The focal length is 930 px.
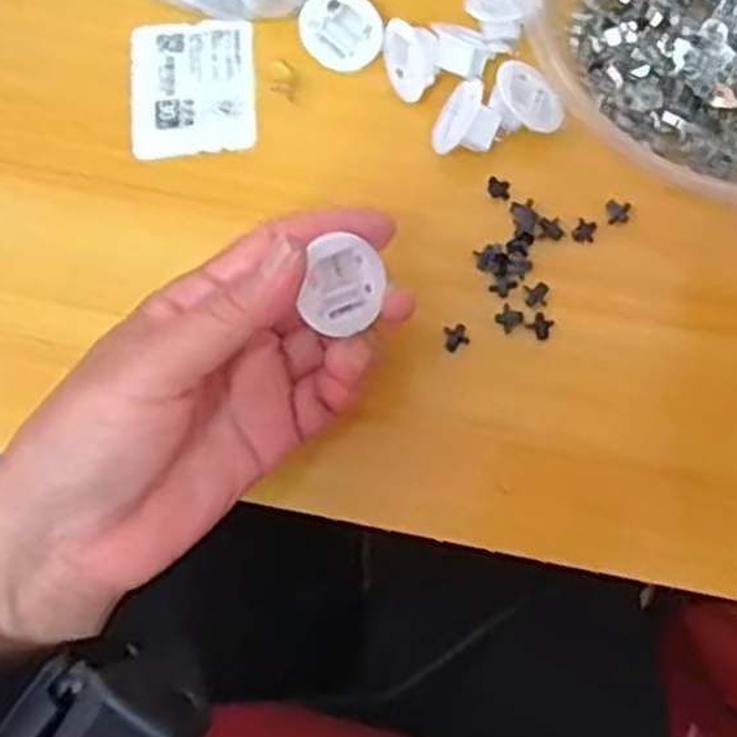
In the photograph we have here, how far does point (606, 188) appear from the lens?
13.94 inches

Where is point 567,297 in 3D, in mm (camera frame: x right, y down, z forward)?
(78, -28, 357)

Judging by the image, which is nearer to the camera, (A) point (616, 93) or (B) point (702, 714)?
(A) point (616, 93)

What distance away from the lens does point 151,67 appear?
1.290ft

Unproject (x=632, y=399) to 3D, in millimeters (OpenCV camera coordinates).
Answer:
(102, 12, 354)

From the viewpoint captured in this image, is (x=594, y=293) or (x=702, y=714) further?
(x=702, y=714)

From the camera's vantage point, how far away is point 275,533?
467 millimetres

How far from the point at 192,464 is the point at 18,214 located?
0.455 ft

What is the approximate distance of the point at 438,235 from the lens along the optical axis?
36.5 cm

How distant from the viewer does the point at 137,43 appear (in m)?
0.40

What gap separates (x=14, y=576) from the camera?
0.30 metres

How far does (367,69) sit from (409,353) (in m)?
0.12

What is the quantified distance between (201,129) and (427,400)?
144 mm

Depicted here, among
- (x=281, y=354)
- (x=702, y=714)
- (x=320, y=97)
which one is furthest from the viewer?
(x=702, y=714)

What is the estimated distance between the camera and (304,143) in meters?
0.38

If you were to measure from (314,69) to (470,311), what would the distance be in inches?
4.70

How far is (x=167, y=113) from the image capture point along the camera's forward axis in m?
0.39

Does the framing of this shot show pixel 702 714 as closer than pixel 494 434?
No

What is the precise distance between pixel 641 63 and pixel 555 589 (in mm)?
233

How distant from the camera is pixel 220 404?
1.093 ft

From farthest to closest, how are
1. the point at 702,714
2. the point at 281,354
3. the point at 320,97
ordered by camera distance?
the point at 702,714, the point at 320,97, the point at 281,354

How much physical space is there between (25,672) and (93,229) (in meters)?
0.16

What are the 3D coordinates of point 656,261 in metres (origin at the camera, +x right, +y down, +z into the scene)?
(0.113, -0.042, 0.351)
